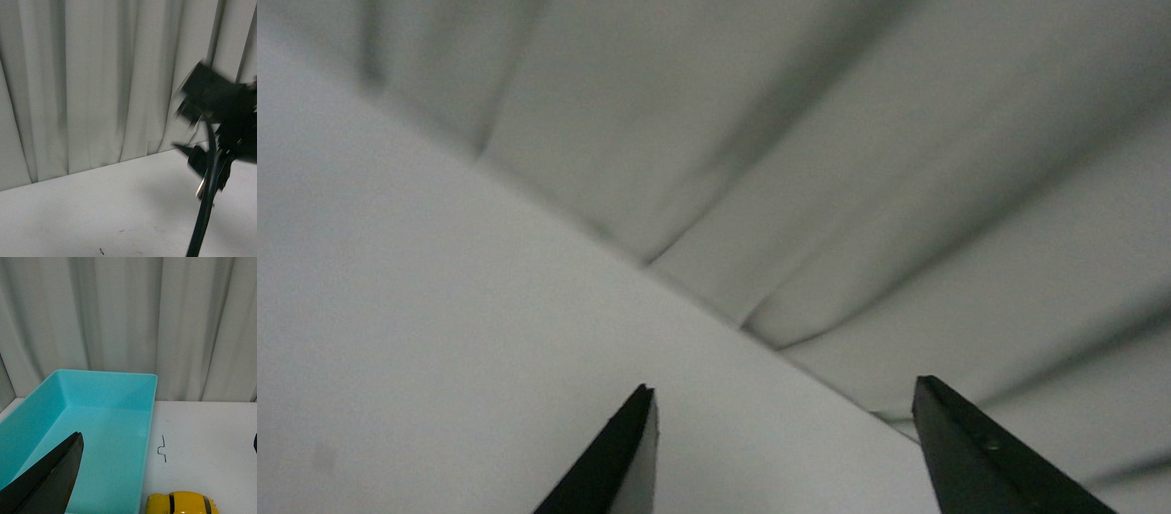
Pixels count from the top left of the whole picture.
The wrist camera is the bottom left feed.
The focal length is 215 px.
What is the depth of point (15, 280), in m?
0.424
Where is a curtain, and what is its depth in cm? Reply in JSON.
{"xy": [189, 327], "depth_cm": 45.8}
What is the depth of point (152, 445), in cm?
45.0
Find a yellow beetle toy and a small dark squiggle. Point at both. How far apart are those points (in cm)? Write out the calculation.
Yellow beetle toy: pixel (181, 503), depth ≈ 30.3 cm
Small dark squiggle: pixel (163, 442), depth ≈ 45.6 cm
Difference across the image ≈ 5.1 cm
Depth difference = 45.6 - 30.3 = 15.3 cm
Distance = sqrt(difference across the image^2 + depth difference^2) = sqrt(5.1^2 + 15.3^2) = 16.1 cm
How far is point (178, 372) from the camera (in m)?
0.532
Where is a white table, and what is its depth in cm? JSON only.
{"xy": [232, 439], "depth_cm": 46.9}
